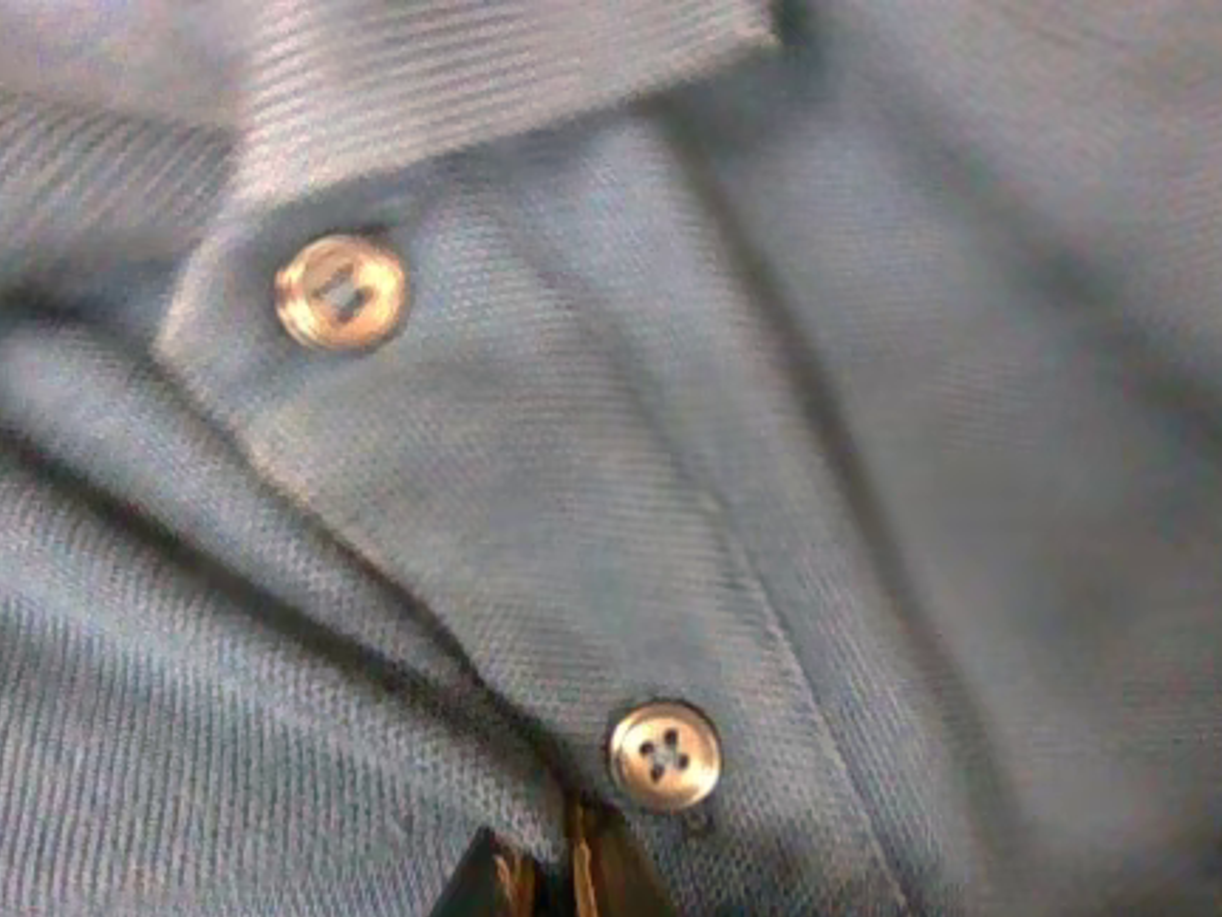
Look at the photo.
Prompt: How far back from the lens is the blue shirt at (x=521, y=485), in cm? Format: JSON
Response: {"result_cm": 10.6}

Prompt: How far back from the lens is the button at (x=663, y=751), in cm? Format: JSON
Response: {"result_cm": 10.0}

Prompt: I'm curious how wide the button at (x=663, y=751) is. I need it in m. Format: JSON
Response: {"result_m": 0.012}

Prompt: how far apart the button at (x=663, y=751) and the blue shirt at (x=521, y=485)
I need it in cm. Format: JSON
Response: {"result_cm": 3.4}

